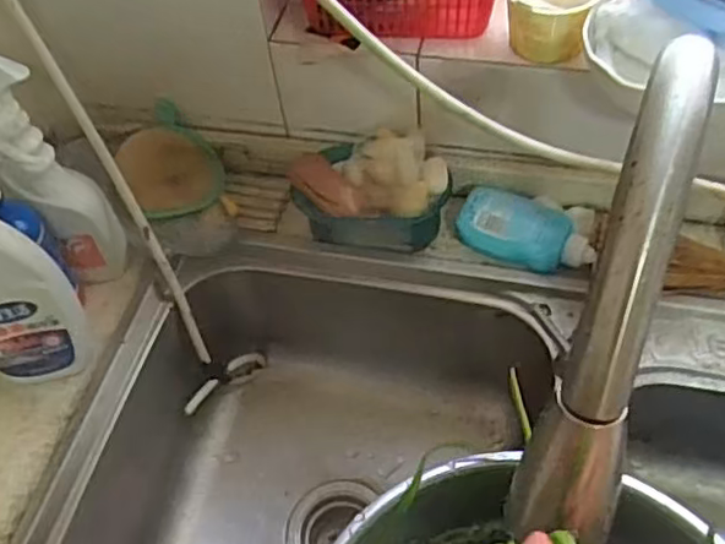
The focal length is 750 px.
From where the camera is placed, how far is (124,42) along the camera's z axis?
845 millimetres

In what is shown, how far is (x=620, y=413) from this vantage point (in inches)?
12.76

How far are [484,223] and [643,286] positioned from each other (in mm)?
427

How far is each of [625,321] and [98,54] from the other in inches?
28.27

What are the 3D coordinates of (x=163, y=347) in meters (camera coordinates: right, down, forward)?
(-0.197, 0.075, 0.745)

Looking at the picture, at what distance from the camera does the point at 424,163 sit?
71.4 centimetres

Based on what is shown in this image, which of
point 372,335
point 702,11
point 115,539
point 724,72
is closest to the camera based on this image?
point 702,11

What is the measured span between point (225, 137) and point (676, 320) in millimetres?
503

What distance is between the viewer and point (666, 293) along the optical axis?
699 mm

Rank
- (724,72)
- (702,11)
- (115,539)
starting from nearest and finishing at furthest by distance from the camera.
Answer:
(702,11), (724,72), (115,539)

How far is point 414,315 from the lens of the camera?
87.8 cm

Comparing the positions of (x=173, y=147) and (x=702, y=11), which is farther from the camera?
(x=173, y=147)

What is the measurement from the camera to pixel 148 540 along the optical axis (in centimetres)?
73.9

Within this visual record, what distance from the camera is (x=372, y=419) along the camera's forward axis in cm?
84.9

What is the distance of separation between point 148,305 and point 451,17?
1.285 feet

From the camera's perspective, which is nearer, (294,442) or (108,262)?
(108,262)

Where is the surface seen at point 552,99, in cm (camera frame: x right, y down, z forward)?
(17.8, -16.0, 70.0)

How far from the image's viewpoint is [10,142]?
612 millimetres

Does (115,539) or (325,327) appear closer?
(115,539)

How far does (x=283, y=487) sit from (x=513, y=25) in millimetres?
522

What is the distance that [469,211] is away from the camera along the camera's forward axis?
725mm

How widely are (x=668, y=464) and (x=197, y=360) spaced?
0.484 m

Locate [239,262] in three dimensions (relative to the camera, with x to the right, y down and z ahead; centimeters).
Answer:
(-12.6, -0.9, 76.7)
